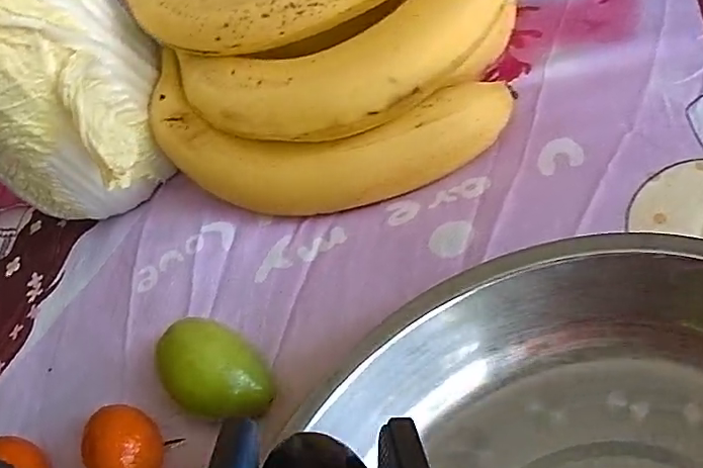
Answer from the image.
Operator: Which way should I slide the picture under the crop box to centre the green fruit located at (211, 368), right or left?
Robot: Right.
Operator: If the cabbage drifted to the left in the image, would it gain clearance from the green fruit located at (211, 368)?
Robot: Yes.
Operator: If the image is read out row by row starting from the top, is the cabbage reached after the green fruit located at (211, 368)?
Robot: No.
Operator: Which side of the image, left or right, is nearer to the cabbage?
Robot: Left.
